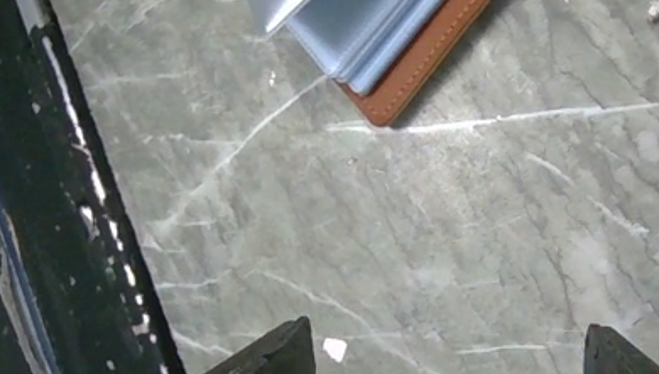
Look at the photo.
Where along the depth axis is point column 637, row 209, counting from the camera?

~21.4 centimeters

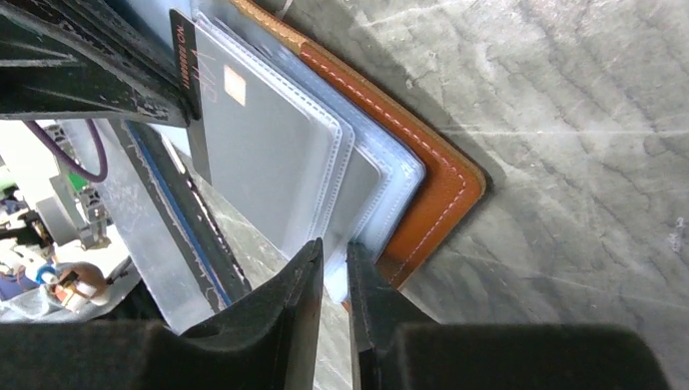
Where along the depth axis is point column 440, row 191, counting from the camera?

~10.8 centimeters

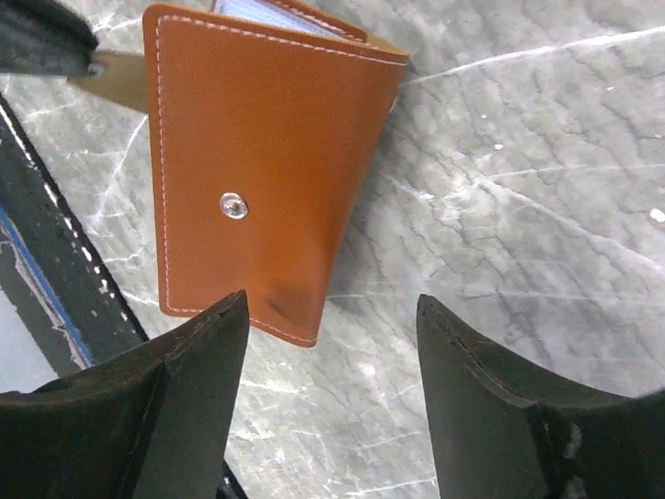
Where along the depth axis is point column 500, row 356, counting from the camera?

~9.0 centimeters

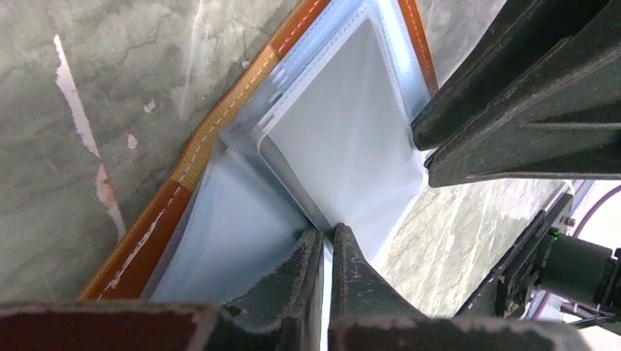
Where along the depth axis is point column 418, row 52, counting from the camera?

~16.6 centimeters

